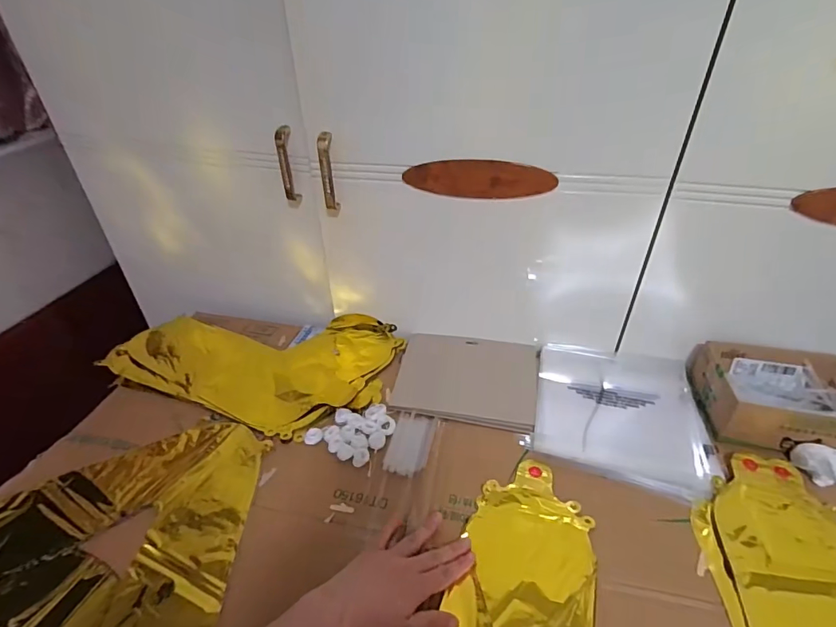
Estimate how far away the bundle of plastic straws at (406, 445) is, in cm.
56.3
